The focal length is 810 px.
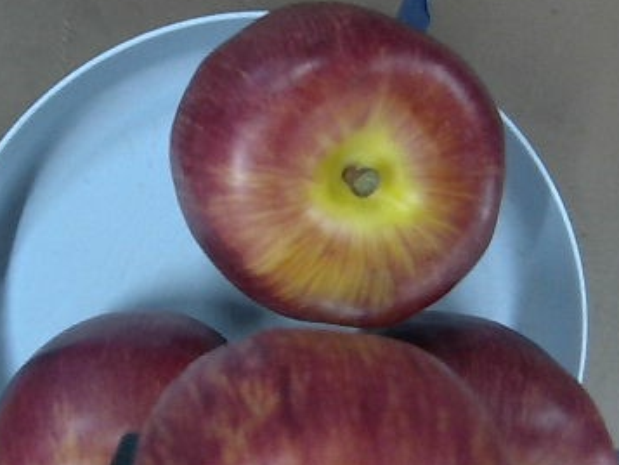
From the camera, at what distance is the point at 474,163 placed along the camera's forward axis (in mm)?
173

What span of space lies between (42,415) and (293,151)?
8.5 centimetres

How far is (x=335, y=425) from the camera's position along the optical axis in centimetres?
11.1

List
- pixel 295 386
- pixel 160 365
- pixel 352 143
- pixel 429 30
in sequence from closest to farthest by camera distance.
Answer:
pixel 295 386 < pixel 352 143 < pixel 160 365 < pixel 429 30

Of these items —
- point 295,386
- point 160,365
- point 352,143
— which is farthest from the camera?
point 160,365

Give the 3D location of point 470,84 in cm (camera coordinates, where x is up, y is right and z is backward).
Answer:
(3.2, 3.4, -17.4)

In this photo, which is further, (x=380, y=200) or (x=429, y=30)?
(x=429, y=30)

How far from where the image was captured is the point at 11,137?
20.9cm

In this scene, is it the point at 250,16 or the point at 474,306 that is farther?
the point at 474,306

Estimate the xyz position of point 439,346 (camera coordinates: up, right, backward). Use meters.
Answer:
(-0.027, 0.030, -0.195)

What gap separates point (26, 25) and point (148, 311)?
9.0 cm

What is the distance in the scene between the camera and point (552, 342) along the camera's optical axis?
24.1 centimetres

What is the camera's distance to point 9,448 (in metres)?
0.186

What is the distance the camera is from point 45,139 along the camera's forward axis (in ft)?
0.720

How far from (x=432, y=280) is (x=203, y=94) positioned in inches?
2.53

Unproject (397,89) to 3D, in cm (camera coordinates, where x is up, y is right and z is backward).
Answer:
(3.0, 1.8, -16.7)

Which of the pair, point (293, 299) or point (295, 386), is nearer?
point (295, 386)

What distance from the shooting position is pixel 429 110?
0.169 meters

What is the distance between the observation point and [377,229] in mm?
171

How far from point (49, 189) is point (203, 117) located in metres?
0.074

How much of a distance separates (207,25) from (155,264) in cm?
7.1

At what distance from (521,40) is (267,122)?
0.109 metres

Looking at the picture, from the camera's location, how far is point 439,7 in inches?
9.38
